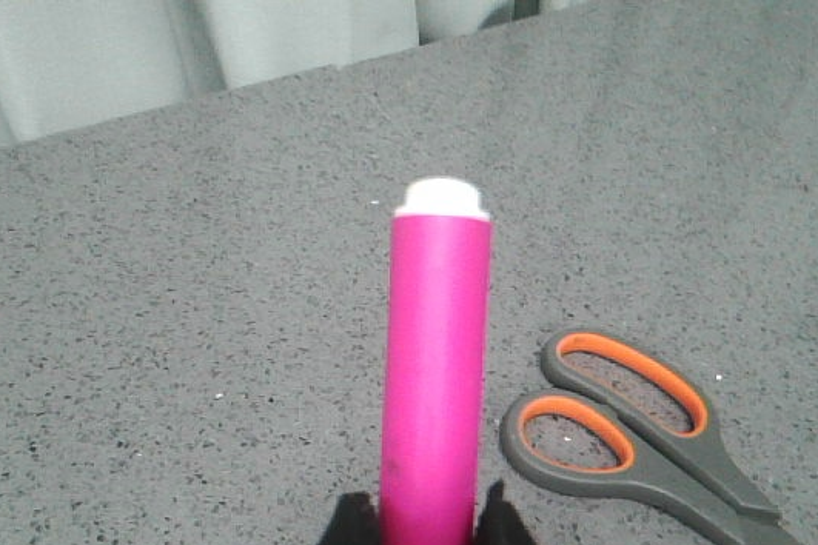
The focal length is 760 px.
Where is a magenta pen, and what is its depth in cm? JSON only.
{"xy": [439, 234], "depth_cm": 9.9}
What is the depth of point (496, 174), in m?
0.400
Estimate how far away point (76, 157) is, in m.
0.380
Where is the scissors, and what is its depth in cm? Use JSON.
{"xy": [677, 470], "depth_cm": 27.3}
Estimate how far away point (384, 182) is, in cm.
38.7
